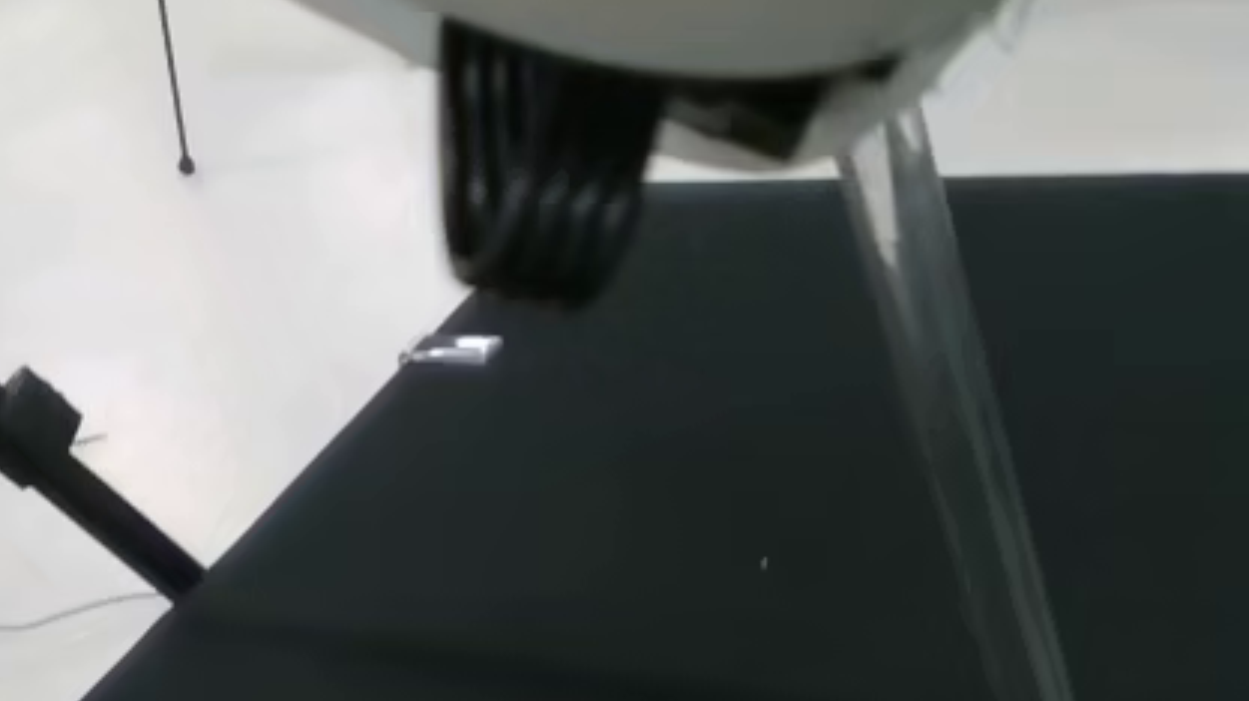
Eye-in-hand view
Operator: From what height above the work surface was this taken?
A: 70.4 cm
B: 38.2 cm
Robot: B
